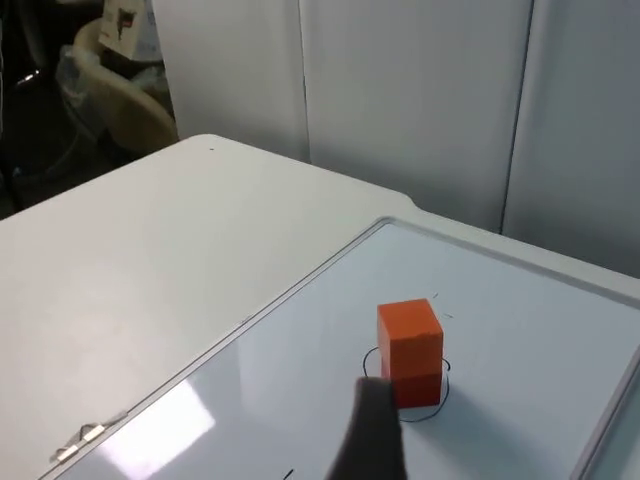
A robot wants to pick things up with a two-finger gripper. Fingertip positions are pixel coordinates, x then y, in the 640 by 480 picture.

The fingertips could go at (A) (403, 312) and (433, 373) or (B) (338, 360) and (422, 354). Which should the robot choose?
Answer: A

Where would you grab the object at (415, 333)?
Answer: [[371, 347], [445, 337]]

